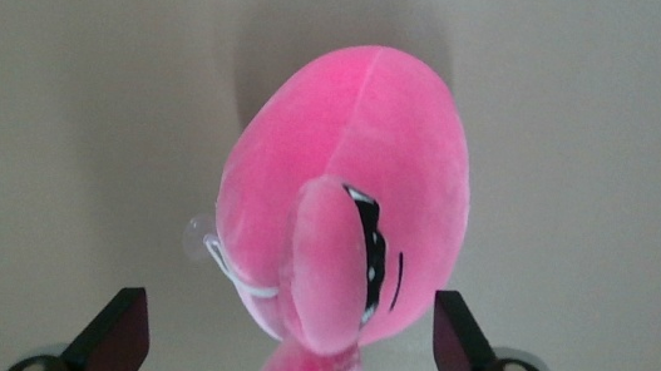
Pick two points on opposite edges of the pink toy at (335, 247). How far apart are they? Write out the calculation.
True size ≈ 11.9 cm
Opposite edges: (230, 156), (416, 318)
Size in the image = √((416 − 230)² + (318 − 156)²) = 247 px
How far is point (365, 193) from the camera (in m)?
0.20
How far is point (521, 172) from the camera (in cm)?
32.7
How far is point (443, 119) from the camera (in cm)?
24.1
